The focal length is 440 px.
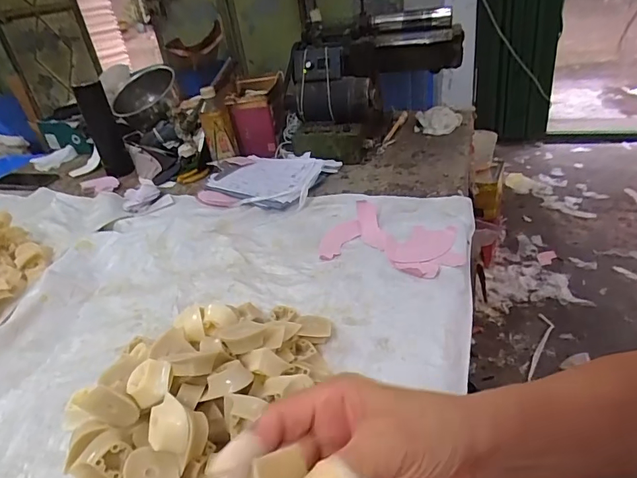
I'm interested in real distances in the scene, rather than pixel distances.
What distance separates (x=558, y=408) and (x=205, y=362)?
28.5 cm

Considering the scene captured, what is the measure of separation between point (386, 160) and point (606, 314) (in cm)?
99.4

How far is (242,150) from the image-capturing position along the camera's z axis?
3.310 ft

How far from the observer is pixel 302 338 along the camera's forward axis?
0.51 m

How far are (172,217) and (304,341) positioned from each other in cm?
39.5

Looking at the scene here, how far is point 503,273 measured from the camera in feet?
5.38

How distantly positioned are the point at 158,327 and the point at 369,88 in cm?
60.8

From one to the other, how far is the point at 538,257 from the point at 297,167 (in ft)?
3.97

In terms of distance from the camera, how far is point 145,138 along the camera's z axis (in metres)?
1.10

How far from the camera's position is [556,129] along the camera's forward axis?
255.7 centimetres

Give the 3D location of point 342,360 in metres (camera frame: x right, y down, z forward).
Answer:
(0.028, 0.138, 0.503)

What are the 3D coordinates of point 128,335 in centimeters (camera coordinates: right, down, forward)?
(-24.8, 12.6, 57.6)

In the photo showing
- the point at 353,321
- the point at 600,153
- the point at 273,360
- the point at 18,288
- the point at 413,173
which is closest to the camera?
the point at 273,360

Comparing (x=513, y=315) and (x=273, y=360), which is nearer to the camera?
(x=273, y=360)

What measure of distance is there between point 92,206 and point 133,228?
0.732 feet

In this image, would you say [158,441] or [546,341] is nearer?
[158,441]

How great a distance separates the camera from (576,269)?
160.1 cm

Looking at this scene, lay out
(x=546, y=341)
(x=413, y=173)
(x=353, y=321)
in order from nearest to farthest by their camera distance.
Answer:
(x=353, y=321) < (x=413, y=173) < (x=546, y=341)

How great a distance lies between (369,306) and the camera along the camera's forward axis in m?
0.57

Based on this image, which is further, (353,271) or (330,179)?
(330,179)

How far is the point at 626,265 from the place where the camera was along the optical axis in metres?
1.59

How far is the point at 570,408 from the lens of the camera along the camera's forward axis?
266 millimetres

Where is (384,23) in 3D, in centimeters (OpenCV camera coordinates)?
(13.4, -44.1, 90.1)
